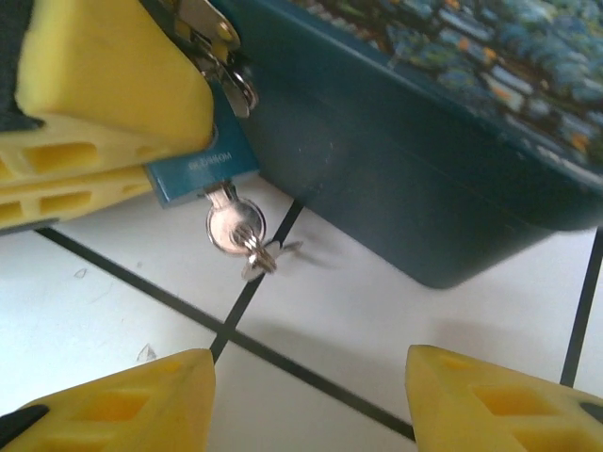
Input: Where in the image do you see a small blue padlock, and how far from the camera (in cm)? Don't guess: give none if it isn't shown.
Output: x=200, y=167, 8 cm
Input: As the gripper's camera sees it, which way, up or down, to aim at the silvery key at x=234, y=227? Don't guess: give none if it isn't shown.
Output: Up
